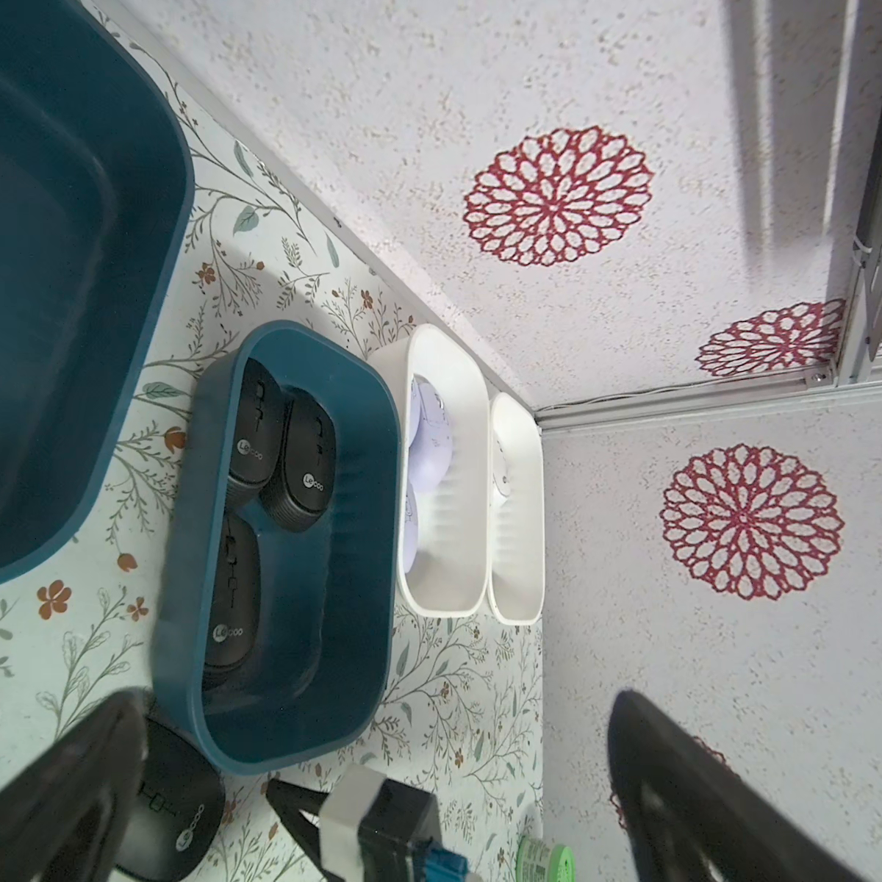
hmm, the small teal bin @ x=296, y=703... left of my hand or right?
Answer: Hmm, left.
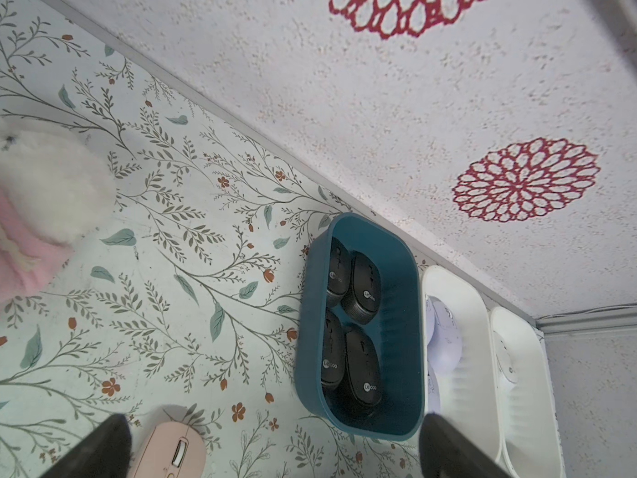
hmm, the black mouse @ x=362, y=299... left of my hand or right?
Answer: Hmm, right.
